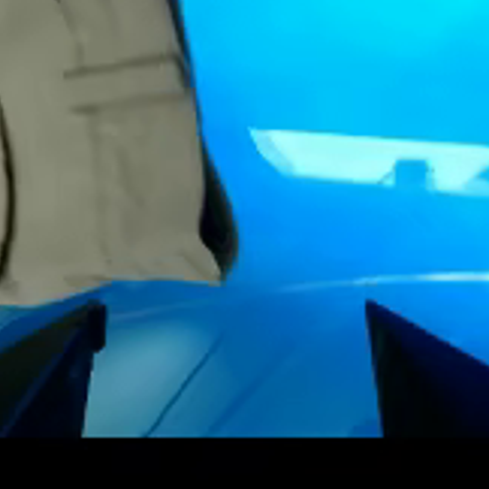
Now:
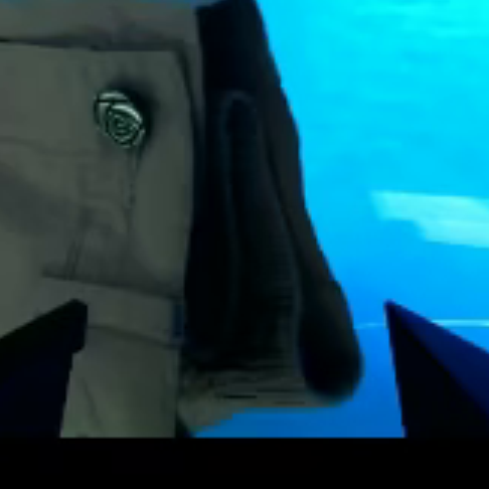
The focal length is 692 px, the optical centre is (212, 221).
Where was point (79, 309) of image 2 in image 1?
on the gripper
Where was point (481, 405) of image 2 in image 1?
on the gripper
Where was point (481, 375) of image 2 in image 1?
on the gripper
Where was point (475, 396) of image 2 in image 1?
on the gripper
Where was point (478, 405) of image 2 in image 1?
on the gripper
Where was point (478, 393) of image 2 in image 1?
on the gripper
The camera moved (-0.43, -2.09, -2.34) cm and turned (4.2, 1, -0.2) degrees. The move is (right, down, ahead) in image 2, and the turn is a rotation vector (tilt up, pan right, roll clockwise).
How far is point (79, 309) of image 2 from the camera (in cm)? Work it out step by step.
In image 1: it moves with the camera, so can't triangulate
Depth ≈ 16.6 cm
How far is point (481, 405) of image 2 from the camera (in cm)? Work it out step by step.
In image 1: it moves with the camera, so can't triangulate
Depth ≈ 11.7 cm
